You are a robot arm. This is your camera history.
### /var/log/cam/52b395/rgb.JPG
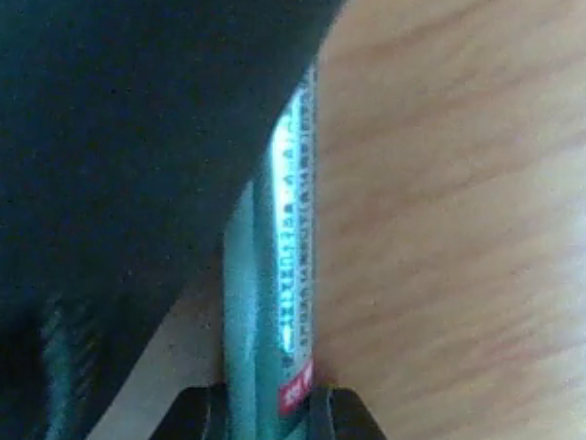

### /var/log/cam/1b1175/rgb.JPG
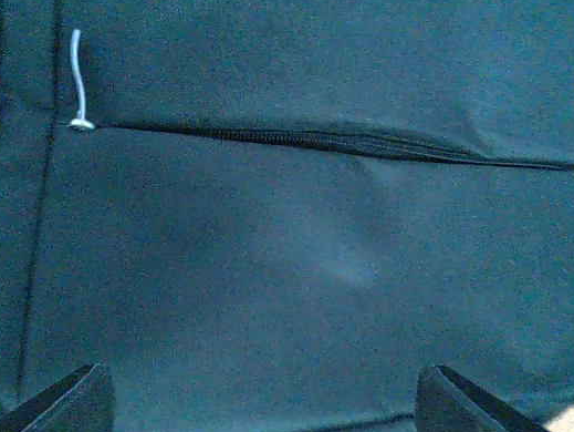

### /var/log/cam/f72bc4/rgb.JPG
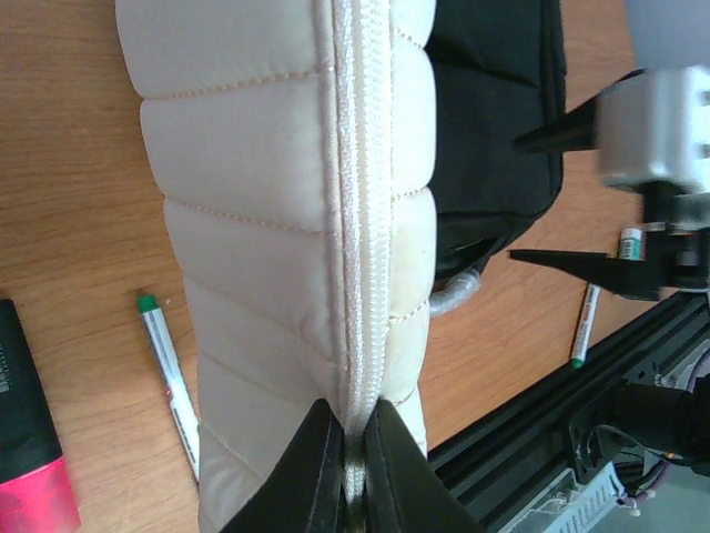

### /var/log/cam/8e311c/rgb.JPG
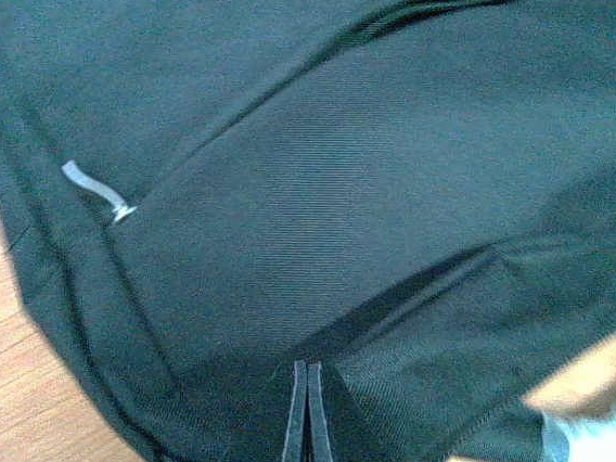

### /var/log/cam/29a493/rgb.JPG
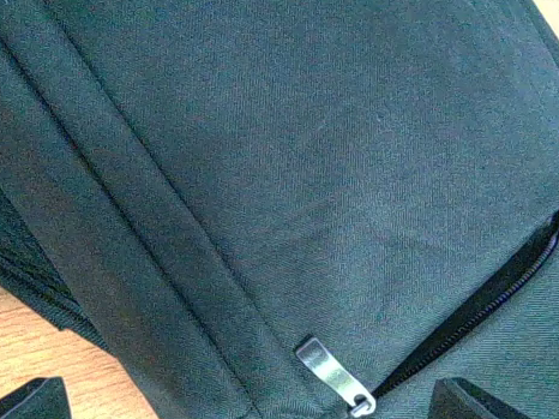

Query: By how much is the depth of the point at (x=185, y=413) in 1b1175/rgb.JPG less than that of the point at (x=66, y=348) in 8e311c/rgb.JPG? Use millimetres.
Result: 44 millimetres
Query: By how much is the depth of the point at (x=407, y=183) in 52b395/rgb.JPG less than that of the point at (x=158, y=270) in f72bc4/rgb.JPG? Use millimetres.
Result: 138 millimetres
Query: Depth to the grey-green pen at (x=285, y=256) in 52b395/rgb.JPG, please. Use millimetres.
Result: 82 millimetres
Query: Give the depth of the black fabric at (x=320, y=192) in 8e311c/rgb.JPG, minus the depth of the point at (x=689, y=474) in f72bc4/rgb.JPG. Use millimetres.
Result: -327 millimetres
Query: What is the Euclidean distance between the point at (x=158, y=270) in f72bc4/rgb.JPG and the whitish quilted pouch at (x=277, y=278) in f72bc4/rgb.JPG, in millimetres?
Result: 170 millimetres
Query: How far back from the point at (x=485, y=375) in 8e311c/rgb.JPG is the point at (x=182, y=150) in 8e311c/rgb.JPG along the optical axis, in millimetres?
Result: 62 millimetres
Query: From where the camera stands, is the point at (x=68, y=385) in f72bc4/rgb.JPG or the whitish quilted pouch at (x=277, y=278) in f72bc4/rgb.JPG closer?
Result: the whitish quilted pouch at (x=277, y=278) in f72bc4/rgb.JPG
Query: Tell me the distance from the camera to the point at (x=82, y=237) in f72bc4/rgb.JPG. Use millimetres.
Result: 210 millimetres
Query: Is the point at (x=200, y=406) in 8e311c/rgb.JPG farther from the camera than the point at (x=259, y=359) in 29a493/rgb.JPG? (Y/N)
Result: Y
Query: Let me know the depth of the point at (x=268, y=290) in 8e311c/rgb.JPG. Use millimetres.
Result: 212 millimetres
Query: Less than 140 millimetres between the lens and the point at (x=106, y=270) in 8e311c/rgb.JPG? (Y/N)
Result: N
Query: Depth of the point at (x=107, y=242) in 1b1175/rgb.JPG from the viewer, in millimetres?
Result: 167 millimetres
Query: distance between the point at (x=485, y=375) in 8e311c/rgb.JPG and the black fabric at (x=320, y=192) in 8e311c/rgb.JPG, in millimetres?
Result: 119 millimetres
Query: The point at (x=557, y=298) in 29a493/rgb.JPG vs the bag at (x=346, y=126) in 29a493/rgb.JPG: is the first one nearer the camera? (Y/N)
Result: N
